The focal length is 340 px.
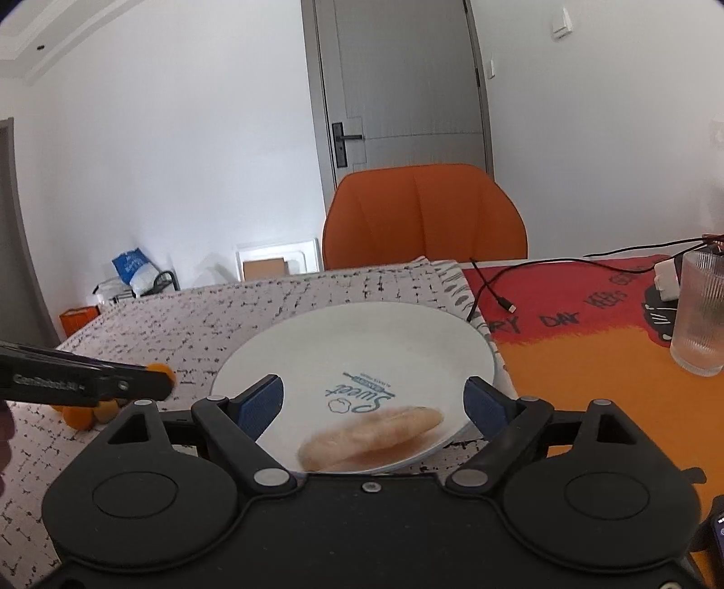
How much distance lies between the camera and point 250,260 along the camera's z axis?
1745mm

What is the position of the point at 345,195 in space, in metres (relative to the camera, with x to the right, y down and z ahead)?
(-0.060, -0.233, 0.737)

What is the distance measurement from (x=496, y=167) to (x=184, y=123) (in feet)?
5.51

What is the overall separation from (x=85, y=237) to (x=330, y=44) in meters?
1.99

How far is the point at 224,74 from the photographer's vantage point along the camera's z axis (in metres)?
1.37

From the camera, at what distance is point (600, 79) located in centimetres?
57.9

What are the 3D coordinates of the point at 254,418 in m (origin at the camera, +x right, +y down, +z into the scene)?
(-0.040, 0.041, 0.106)

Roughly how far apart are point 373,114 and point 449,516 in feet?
5.63

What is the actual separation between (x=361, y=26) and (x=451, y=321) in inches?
67.81

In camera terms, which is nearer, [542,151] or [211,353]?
[211,353]

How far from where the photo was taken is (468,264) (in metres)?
0.51

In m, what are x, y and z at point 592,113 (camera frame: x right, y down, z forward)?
(0.601, -0.506, 0.674)

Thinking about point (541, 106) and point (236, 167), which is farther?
point (236, 167)

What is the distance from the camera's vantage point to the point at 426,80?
55.39 inches

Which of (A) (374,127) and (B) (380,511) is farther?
(A) (374,127)

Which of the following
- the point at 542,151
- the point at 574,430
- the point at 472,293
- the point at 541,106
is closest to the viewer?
the point at 574,430

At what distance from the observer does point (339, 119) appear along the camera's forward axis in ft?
4.89

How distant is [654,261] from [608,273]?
5.93 inches

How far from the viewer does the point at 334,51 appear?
1.34 metres

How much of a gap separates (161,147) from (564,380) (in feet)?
6.82

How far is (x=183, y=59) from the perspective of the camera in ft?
4.28

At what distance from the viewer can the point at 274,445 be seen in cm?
20.4

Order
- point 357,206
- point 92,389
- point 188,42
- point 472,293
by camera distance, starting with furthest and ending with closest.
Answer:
point 188,42, point 357,206, point 472,293, point 92,389
